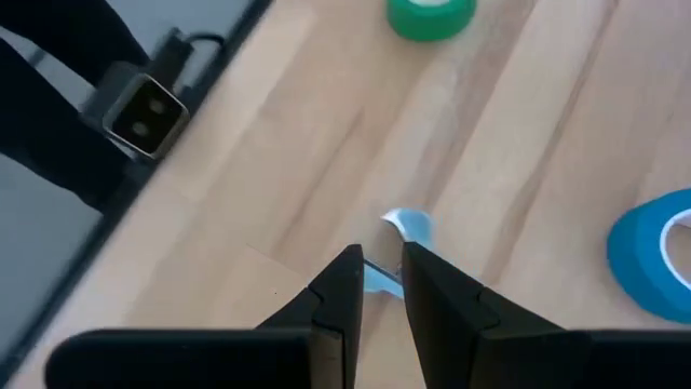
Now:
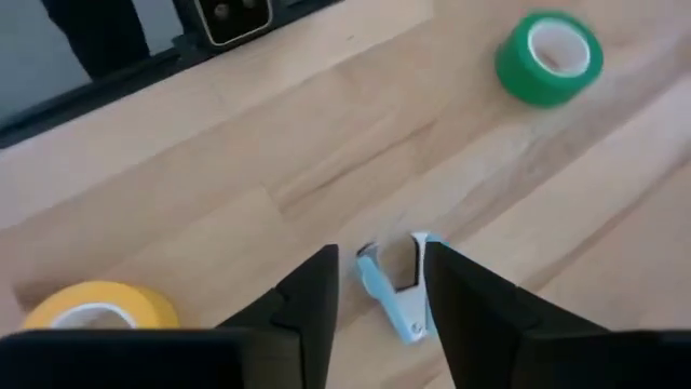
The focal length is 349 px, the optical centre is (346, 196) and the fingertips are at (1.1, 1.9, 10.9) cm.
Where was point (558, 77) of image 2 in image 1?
[448, 2]
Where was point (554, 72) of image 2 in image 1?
[443, 2]
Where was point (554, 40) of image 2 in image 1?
out of view
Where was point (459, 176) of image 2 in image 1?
[408, 141]
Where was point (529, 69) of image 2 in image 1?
[420, 13]
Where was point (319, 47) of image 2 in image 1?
[236, 105]
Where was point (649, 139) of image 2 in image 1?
[567, 5]
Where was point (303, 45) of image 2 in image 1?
[225, 111]
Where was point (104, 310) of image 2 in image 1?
out of view
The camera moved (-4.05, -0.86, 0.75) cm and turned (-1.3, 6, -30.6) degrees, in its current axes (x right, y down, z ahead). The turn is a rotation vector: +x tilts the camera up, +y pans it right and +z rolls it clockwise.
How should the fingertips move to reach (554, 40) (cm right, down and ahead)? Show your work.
Match in image 1: out of view, so can't triangulate
Depth ~ 23.4 cm
Right of the camera ~ 14.1 cm
Down from the camera ~ -10.6 cm
Offset = (right, down, depth) - fingertips = (14.1, -10.6, 23.4) - (1.1, 1.9, 10.9) = (13.0, -12.5, 12.5) cm
If I closed now, would that point be between the fingertips? no
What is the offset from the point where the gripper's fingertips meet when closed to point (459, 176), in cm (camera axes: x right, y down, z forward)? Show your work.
Match in image 1: (408, 141)
Lens distortion: small
Without the rotation = (408, 141) rotated by (1.3, -6, 30.6) degrees = (394, 163)
Parallax in x = 394 - 459 = -65 px
Pixels from centre = 394 - 346 = 48 px
Depth = (focal length * move right - pixels from centre * move ahead) / parallax = (349 * (-4.05) - 48 * 0.75) / (-65) = (-1413.45 - 36) / (-65) = -1449.45 / (-65) = 22.3 cm
Right of the camera = (x - centre x) * depth / focal length = (459 - 346) * 22.3 / 349 = 7.2 cm
Down from the camera = (y - centre y) * depth / focal length = (176 - 196) * 22.3 / 349 = -1.3 cm
Offset = (right, down, depth) - fingertips = (7.2, -1.3, 22.3) - (1.1, 1.9, 10.9) = (6.1, -3.2, 11.4) cm
If I closed now, would that point be between the fingertips? no
